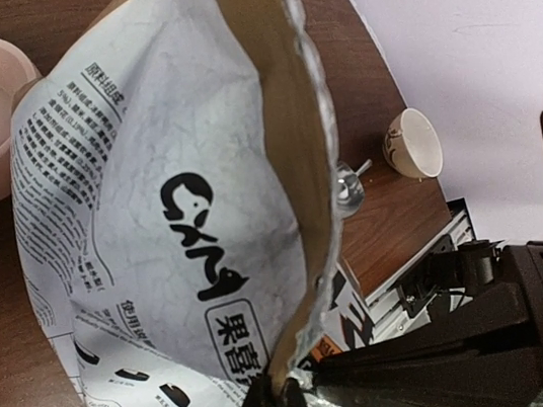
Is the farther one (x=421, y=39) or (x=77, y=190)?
(x=421, y=39)

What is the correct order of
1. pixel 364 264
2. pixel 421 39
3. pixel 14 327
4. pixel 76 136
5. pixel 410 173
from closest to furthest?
pixel 76 136 < pixel 14 327 < pixel 364 264 < pixel 410 173 < pixel 421 39

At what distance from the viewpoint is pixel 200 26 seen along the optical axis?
3.40 inches

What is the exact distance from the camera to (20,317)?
0.232 metres

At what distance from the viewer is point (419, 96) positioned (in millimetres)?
661

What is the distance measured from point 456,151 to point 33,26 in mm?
748

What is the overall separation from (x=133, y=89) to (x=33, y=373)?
275mm

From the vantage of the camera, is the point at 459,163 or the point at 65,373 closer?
the point at 65,373

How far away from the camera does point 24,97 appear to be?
99mm

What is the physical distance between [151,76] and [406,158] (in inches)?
18.07

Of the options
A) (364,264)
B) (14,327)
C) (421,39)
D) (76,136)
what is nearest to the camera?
(76,136)

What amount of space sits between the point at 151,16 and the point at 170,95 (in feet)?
0.095

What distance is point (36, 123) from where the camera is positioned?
0.342ft

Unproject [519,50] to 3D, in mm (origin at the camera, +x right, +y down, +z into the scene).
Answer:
(453, -286, 470)

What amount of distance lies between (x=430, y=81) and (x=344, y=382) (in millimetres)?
687

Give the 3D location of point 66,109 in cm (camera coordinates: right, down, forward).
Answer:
(-7.4, -3.5, 10.6)

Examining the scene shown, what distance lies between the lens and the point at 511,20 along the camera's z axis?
1.507ft

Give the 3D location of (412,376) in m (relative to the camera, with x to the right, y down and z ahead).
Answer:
(0.045, 0.055, 0.093)

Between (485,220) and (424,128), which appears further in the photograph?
(485,220)

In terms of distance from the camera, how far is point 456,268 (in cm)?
46.4

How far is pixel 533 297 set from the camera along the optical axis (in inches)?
3.70

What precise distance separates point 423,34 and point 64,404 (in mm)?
818

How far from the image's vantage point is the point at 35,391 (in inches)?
8.66
